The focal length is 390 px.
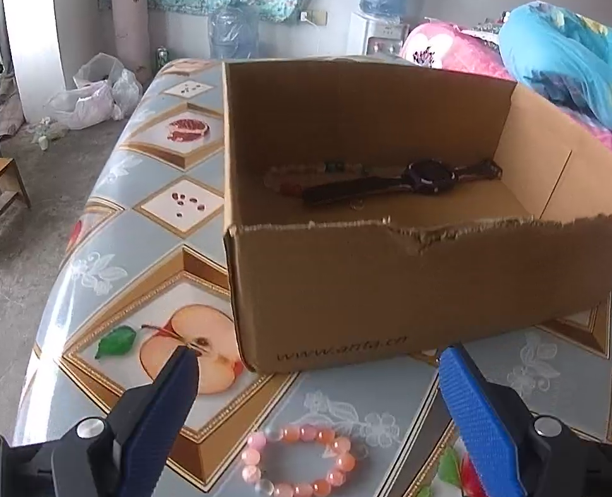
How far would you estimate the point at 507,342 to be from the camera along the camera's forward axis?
243mm

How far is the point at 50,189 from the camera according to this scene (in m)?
1.12

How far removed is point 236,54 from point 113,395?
2.00 meters

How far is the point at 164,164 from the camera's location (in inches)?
14.63

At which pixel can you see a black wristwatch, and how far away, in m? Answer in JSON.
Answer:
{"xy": [419, 179], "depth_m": 0.356}

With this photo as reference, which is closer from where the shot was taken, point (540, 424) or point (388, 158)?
point (540, 424)

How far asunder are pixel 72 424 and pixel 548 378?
0.31m

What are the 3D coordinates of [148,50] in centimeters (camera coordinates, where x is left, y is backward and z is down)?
(85.3, -176.9, -106.3)

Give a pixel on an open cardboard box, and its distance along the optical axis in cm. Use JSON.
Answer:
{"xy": [419, 305], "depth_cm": 19.5}

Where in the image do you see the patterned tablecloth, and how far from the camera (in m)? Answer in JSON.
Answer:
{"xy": [167, 204], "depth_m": 0.325}

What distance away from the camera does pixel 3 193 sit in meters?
0.98

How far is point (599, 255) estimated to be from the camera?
203 millimetres

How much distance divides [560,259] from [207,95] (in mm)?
485

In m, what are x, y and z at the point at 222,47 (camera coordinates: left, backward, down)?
(0.446, -1.819, -1.056)

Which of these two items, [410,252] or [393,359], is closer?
[410,252]

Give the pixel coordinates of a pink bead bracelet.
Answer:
(299, 465)

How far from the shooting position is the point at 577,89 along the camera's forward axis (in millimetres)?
485

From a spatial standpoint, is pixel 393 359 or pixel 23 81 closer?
pixel 393 359

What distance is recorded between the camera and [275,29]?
1936 mm

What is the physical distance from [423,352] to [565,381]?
11.2 cm

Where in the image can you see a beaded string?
(293, 179)

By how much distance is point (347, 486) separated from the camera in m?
0.17
